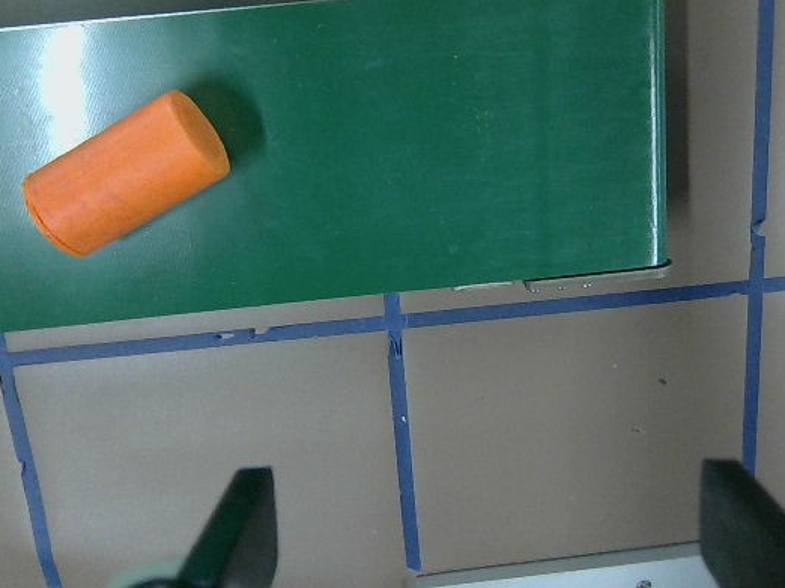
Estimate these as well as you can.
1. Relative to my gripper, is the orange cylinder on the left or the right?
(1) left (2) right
(1) left
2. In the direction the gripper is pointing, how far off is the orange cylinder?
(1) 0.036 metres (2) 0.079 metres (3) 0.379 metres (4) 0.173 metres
(4) 0.173 metres
